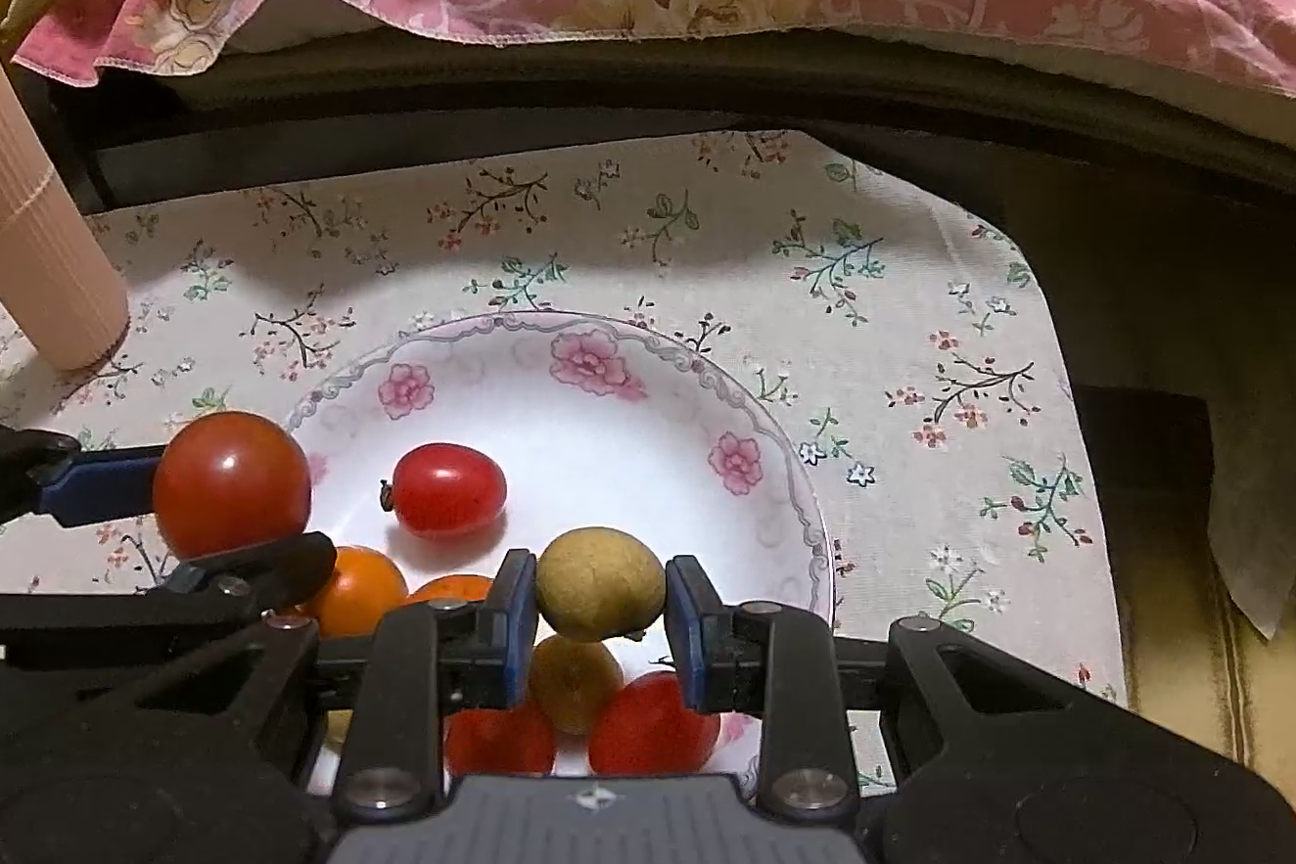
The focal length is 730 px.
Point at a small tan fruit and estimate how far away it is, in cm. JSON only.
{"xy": [600, 581], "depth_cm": 13.7}
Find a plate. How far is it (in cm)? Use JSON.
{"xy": [606, 423], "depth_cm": 24.1}
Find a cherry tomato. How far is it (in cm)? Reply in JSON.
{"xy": [231, 484], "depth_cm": 15.8}
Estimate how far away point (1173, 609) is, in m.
0.43
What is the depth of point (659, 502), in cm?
22.6
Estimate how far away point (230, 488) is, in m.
0.16
